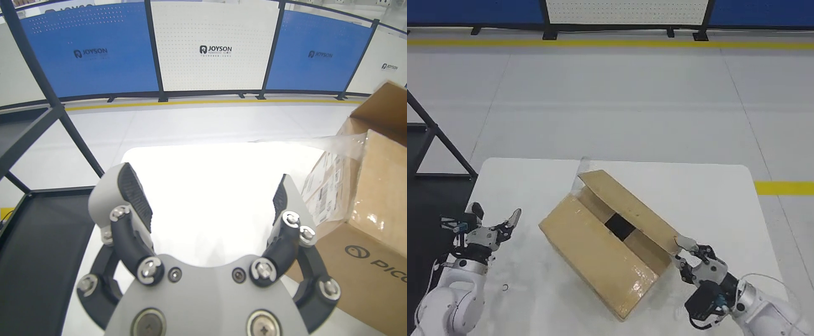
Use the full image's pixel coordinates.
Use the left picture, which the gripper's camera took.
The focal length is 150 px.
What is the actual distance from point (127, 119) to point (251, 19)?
6.112 ft

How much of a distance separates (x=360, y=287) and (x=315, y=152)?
358 mm

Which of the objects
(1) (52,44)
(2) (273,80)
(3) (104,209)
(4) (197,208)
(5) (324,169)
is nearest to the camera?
(3) (104,209)

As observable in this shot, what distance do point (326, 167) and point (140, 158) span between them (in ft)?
1.325

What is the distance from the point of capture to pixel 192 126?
68.51 inches

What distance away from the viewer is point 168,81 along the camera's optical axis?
79.86 inches

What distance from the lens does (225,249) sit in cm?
25.4

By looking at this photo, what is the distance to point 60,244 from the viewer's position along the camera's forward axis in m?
0.466

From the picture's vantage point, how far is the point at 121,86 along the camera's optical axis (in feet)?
6.505

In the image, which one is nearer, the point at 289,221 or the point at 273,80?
the point at 289,221

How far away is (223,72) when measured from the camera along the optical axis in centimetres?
203.4

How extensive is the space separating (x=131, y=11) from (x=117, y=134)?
4.347 ft

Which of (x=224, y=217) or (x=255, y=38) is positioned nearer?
(x=224, y=217)

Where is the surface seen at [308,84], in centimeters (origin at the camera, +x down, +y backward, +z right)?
(-130.9, -229.6, 158.0)

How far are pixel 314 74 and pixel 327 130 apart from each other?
1042mm

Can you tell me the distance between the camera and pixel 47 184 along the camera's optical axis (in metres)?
1.098

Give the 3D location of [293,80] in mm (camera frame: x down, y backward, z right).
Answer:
(-1319, -2230, 1283)

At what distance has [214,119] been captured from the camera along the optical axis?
1885 millimetres

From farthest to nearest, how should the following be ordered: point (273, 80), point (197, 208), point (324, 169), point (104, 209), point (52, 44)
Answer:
point (273, 80) > point (52, 44) > point (197, 208) > point (324, 169) > point (104, 209)

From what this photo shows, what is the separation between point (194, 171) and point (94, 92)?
243.4 centimetres

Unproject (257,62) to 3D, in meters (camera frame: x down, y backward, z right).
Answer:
(-1.420, -2.002, 0.671)

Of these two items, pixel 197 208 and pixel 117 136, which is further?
pixel 117 136

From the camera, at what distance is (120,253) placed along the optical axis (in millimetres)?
64
